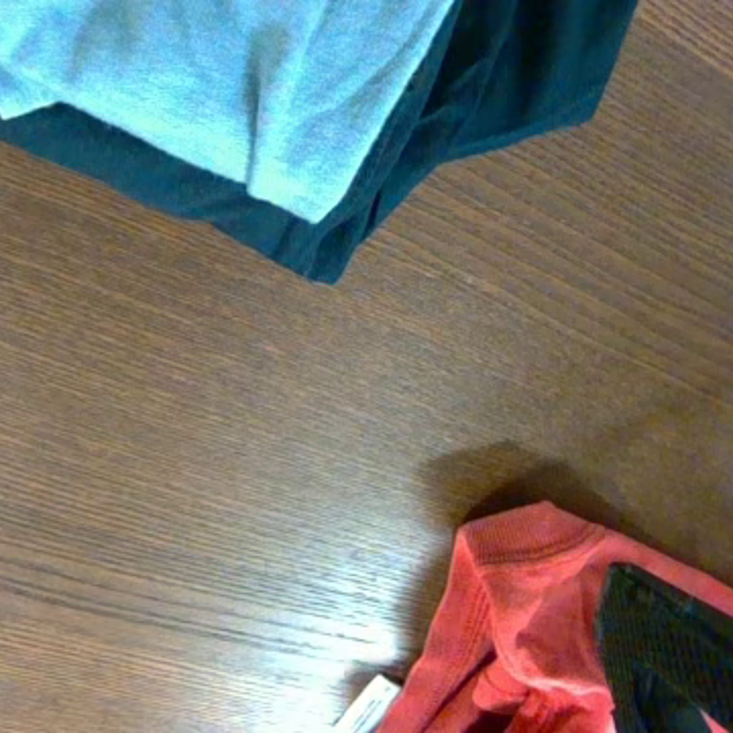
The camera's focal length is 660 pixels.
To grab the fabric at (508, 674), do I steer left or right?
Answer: right
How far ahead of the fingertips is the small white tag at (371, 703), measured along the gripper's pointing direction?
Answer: 120 mm
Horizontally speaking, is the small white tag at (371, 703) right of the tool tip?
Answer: yep
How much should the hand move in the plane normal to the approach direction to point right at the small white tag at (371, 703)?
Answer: 39 mm right, 182 mm down
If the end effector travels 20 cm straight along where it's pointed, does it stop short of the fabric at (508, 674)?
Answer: nope
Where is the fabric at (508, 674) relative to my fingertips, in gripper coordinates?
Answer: 88 mm right, 148 mm down, 107 mm forward
